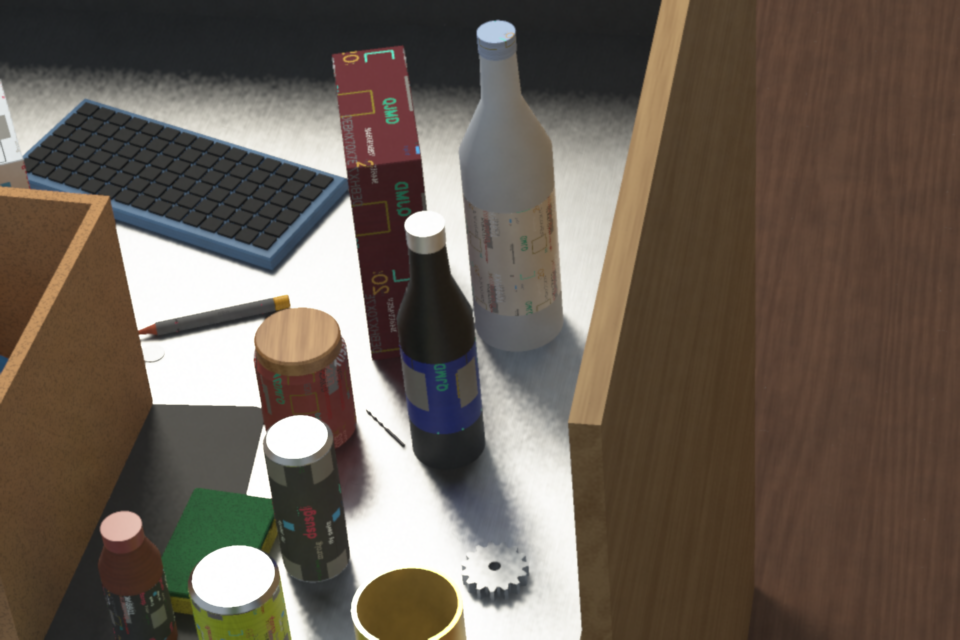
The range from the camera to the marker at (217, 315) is 216 cm.
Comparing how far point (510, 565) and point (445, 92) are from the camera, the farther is point (445, 92).
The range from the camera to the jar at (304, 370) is 198 cm.
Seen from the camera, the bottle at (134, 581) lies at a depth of 183 cm.
